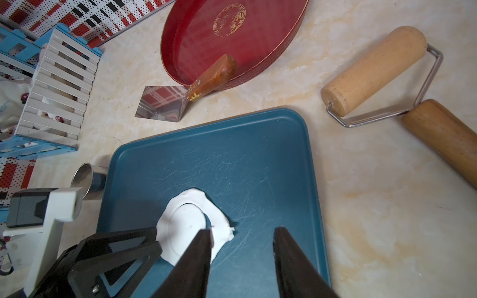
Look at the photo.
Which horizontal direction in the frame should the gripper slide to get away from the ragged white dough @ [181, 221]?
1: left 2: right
2

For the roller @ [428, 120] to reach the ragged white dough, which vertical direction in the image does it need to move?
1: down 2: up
1

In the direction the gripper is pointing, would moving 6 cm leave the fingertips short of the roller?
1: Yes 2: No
1

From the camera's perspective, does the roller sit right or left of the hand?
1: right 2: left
1

